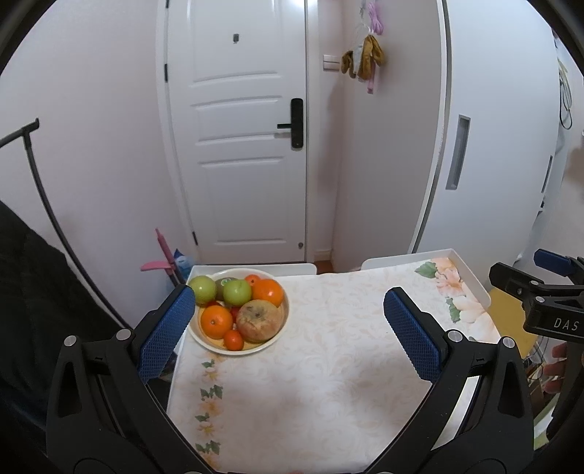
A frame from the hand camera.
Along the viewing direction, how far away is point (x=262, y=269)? It's roughly 460 mm from the lens.
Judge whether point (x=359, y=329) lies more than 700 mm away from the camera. No
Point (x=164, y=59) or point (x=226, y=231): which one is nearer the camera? It looks like point (x=164, y=59) is nearer.
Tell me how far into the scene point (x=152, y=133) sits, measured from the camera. I'd estimate 925 mm.
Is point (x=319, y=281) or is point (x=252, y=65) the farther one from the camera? Point (x=252, y=65) is further.
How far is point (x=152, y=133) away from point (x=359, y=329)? 1198 mm
